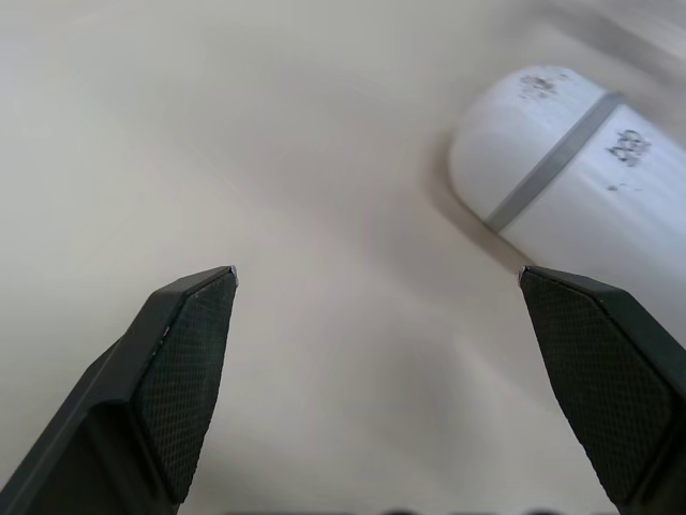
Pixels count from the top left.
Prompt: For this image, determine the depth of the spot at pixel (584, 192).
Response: 12.9 cm

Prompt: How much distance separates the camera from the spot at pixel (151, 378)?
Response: 6.0 cm

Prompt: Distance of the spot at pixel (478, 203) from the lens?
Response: 14.6 cm

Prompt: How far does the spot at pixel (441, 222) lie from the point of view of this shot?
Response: 14.9 cm

